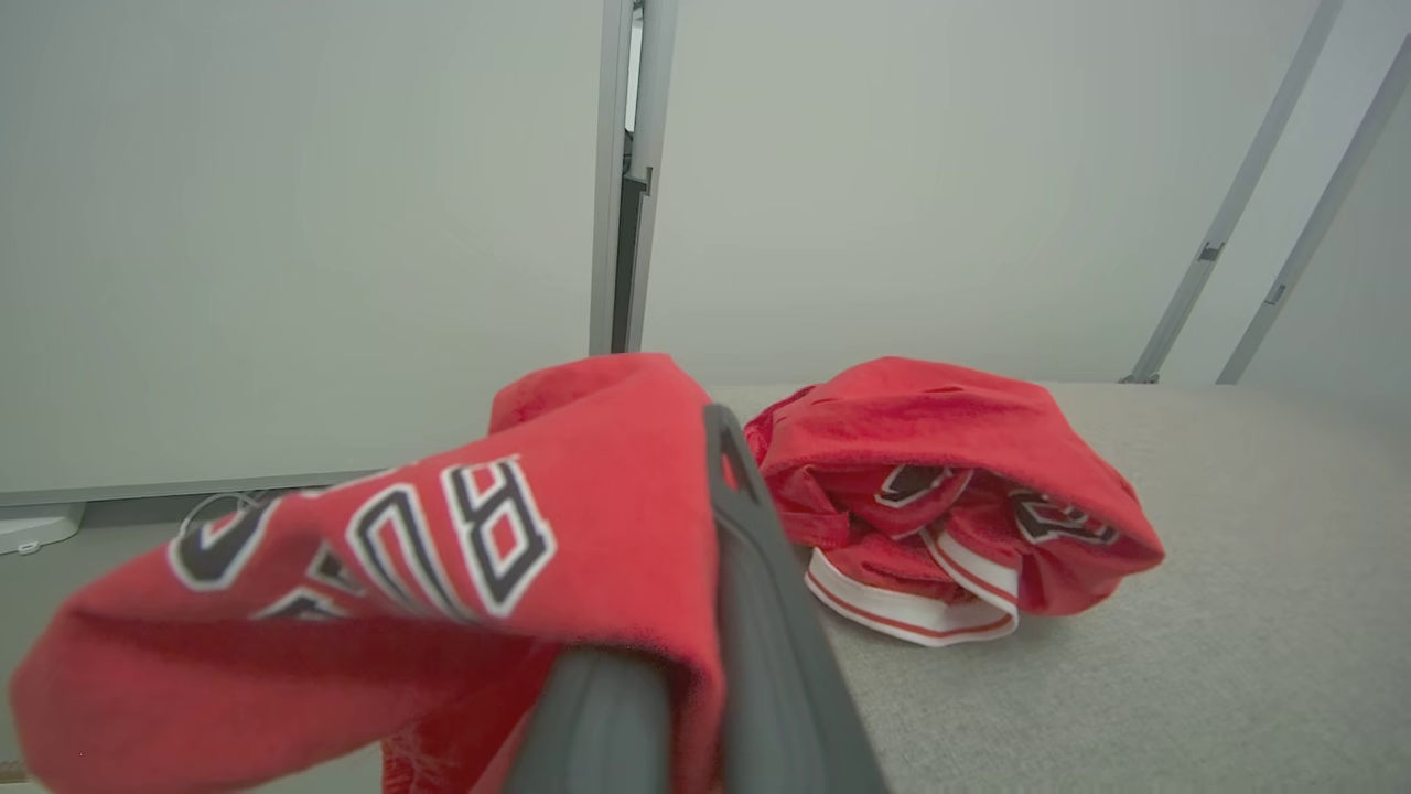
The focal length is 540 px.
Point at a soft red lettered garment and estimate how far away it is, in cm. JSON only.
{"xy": [967, 519], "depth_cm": 22.7}
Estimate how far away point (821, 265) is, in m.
0.786
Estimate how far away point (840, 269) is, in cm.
79.9
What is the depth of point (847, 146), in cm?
70.7
